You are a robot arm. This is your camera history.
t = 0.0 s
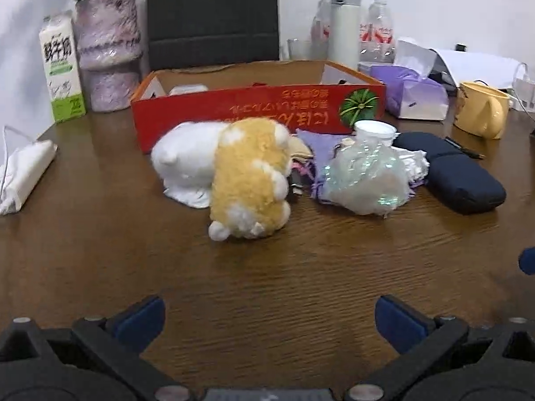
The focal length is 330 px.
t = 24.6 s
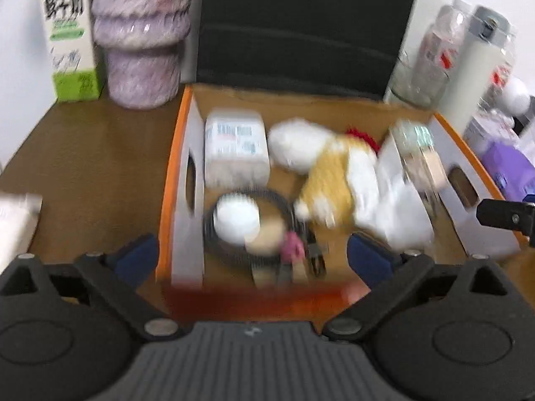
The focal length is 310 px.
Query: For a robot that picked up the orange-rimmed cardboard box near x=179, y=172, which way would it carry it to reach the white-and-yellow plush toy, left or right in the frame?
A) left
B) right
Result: B
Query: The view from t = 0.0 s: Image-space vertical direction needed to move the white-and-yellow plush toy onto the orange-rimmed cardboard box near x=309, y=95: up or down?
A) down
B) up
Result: B
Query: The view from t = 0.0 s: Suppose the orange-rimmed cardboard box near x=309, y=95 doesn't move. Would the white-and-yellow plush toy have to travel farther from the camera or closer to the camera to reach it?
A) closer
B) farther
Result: B
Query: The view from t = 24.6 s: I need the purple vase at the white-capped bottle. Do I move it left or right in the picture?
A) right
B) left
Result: A
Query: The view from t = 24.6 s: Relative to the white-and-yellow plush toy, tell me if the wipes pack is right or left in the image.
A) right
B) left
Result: B
